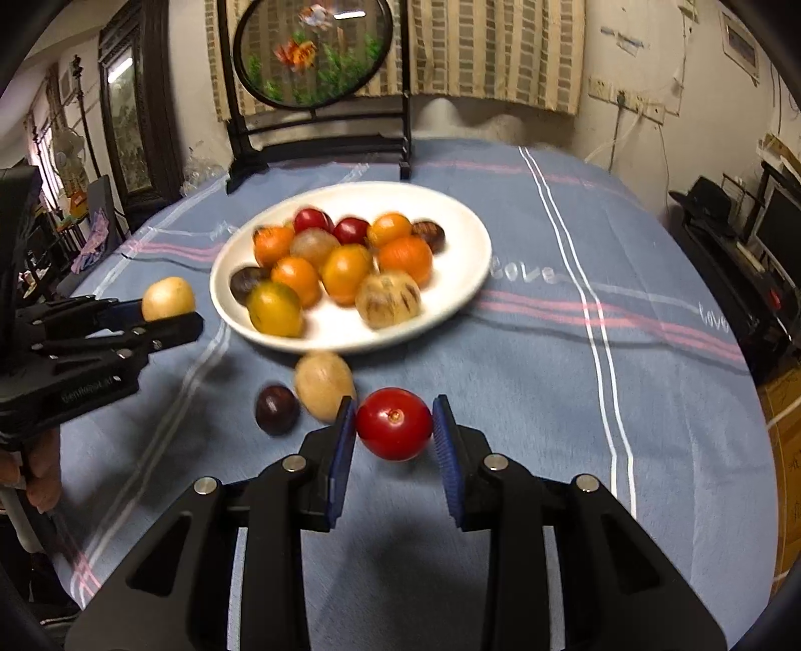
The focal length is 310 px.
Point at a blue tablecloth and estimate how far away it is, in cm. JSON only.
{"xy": [551, 401], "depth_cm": 17.9}
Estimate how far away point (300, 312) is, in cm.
20.4
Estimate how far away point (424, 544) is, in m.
0.128
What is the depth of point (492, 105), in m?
0.846
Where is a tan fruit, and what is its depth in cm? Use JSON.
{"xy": [324, 384], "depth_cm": 16.5}
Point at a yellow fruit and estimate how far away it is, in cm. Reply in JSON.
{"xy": [168, 298], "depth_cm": 14.5}
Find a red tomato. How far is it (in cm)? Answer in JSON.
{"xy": [394, 423], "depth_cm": 11.0}
